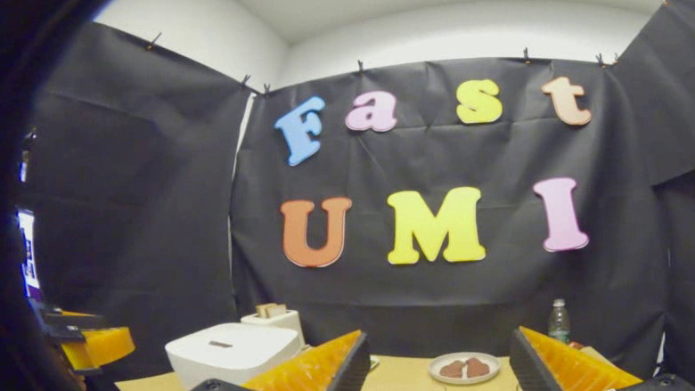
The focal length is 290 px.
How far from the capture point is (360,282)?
3.306 feet

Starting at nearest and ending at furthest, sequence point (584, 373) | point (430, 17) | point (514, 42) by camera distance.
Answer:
point (584, 373)
point (514, 42)
point (430, 17)

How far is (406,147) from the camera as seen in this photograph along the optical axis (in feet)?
3.668

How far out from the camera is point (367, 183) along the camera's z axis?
1.134m

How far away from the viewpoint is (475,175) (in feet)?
3.217

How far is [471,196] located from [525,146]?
0.317m

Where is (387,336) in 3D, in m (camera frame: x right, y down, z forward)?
(0.112, 0.564, 0.895)

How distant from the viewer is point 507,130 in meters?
0.974

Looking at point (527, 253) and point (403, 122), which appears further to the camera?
point (403, 122)

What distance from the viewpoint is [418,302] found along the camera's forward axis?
2.933 ft

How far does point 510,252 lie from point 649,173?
2.369 feet

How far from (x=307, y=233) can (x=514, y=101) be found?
1063 millimetres

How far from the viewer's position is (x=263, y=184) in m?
1.215

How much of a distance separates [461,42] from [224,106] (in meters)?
1.343

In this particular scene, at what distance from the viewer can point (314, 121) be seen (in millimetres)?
1277

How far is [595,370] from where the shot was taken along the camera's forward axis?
5.6cm

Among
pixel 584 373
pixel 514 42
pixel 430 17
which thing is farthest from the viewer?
pixel 430 17

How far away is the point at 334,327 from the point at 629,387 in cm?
108.0

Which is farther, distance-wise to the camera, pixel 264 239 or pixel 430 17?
pixel 430 17

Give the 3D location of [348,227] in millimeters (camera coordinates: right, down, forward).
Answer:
(3, 139, 1097)

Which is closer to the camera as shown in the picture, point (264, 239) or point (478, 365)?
point (478, 365)

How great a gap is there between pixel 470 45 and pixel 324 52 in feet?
3.211

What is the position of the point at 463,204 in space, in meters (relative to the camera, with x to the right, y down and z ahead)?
(0.415, 0.033, 0.960)
